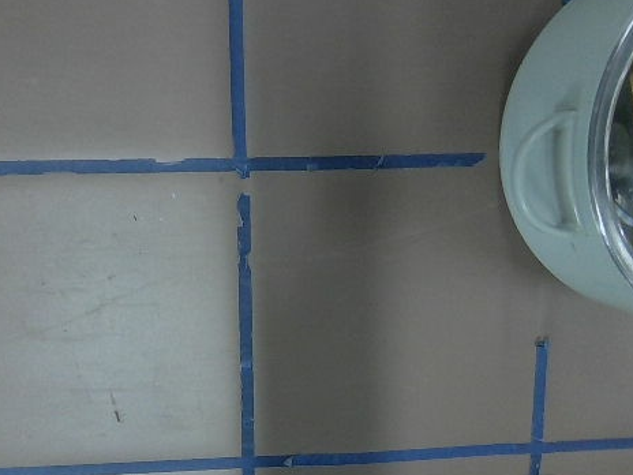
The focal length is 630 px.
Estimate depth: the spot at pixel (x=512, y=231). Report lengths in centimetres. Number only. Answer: 50.1
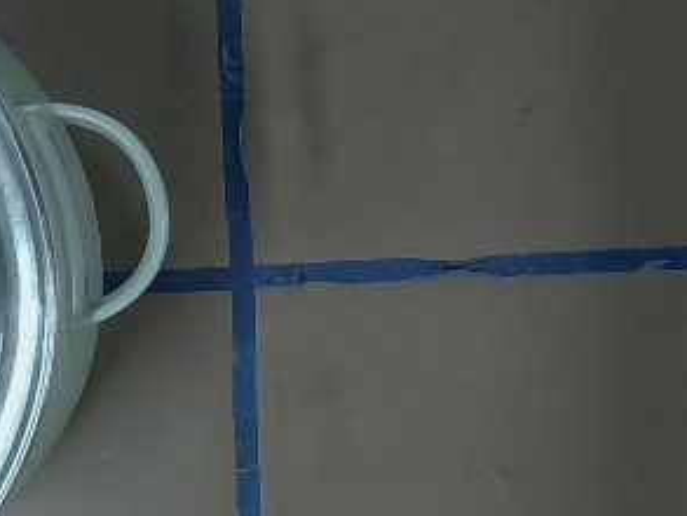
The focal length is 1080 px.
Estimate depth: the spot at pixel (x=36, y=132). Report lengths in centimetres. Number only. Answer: 33.2
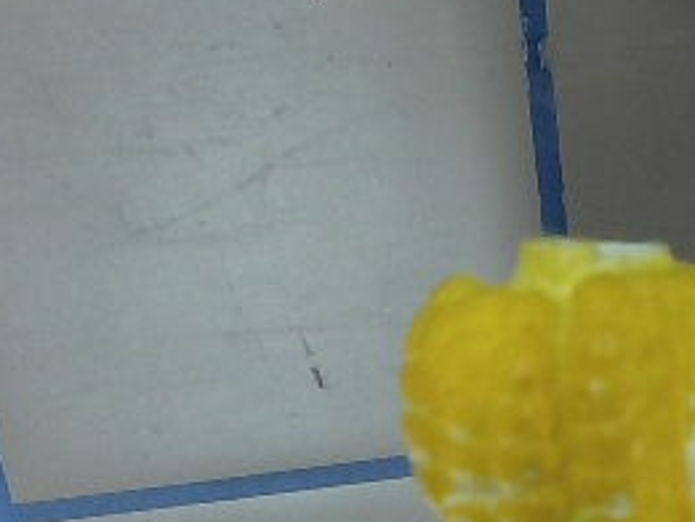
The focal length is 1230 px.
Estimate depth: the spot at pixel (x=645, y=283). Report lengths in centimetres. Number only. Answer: 14.5
